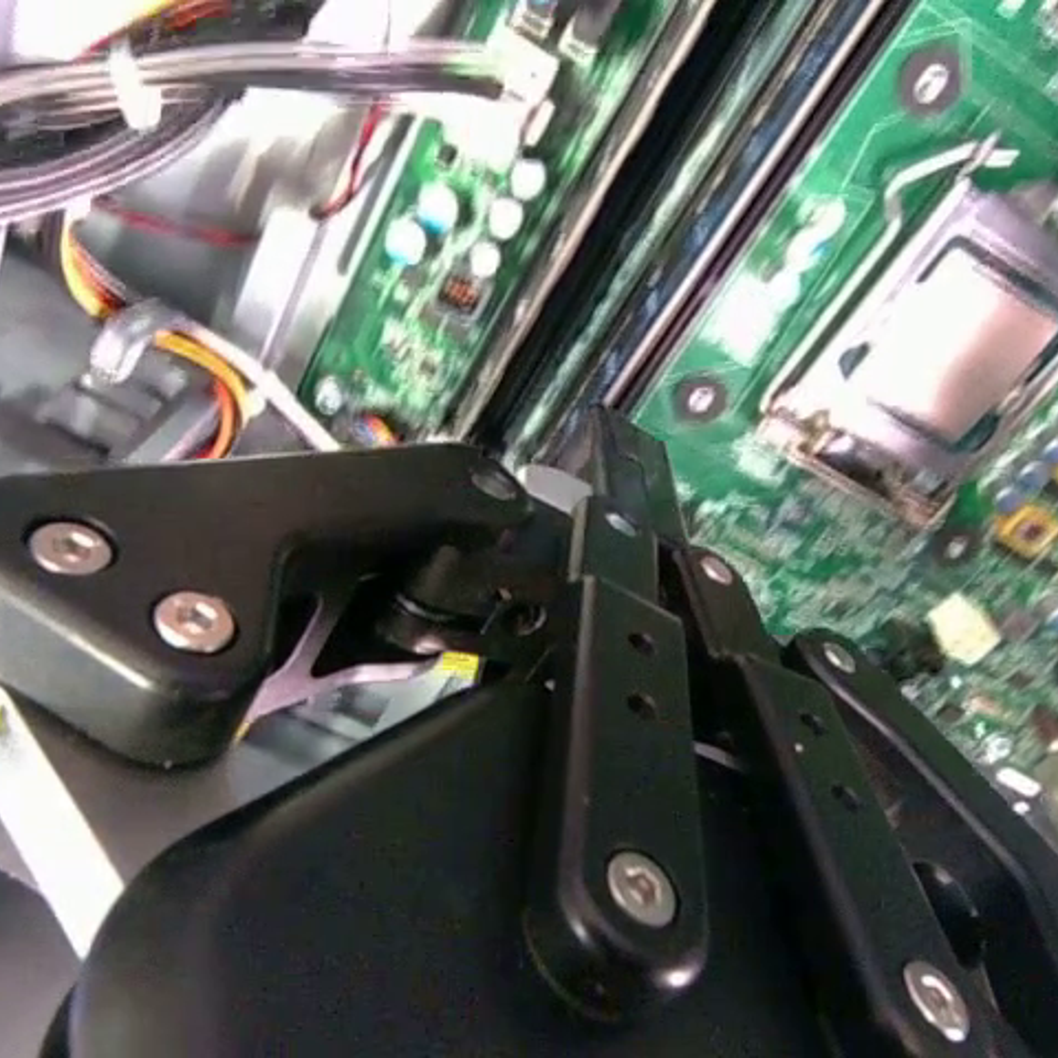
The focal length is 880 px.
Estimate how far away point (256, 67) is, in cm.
12.2
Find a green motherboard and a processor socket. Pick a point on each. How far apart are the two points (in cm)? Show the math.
Green motherboard: at (497, 186), depth: about 17.3 cm
Processor socket: at (948, 351), depth: about 18.3 cm
Gap in the image plane: about 9.9 cm
Depth gap = 18.3 - 17.3 = 1.0 cm
Distance = sqrt(gap in the image plane^2 + depth gap^2) = sqrt(9.9^2 + 1.0^2) = 10.0 cm
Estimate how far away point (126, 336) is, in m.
0.169
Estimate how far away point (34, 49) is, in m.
0.121
